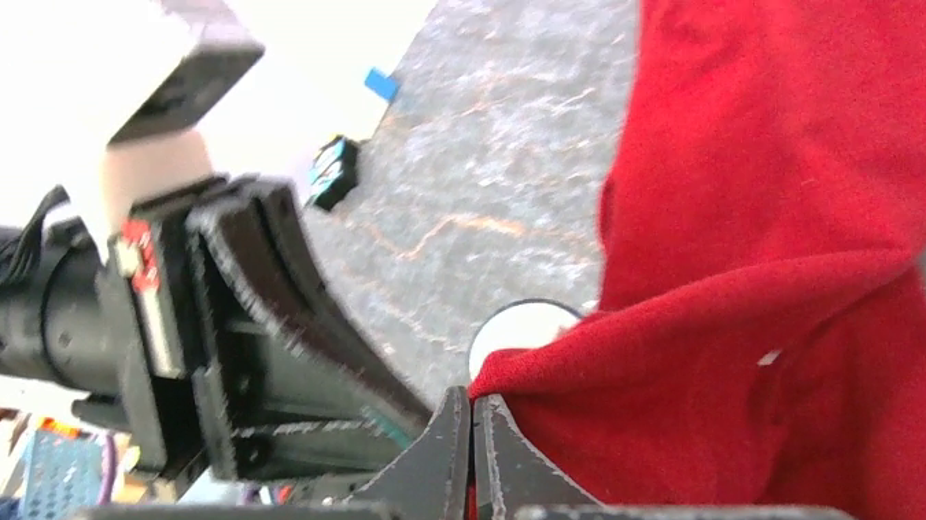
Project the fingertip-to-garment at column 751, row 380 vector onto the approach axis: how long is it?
about 3.8 cm
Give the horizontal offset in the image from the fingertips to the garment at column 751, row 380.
right by 9.8 cm
